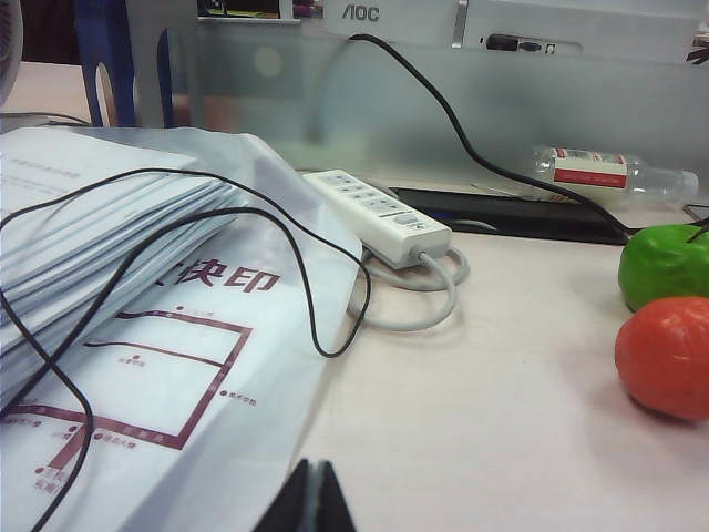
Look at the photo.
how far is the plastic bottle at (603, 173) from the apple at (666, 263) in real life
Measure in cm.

roughly 23.2 cm

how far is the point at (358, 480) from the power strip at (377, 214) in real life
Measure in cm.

roughly 25.5 cm

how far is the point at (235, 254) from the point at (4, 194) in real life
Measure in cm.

roughly 16.4 cm

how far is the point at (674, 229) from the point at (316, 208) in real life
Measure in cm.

roughly 29.3 cm

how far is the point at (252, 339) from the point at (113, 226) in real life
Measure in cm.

roughly 11.5 cm

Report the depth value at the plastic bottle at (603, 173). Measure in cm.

I'd estimate 58.3 cm.

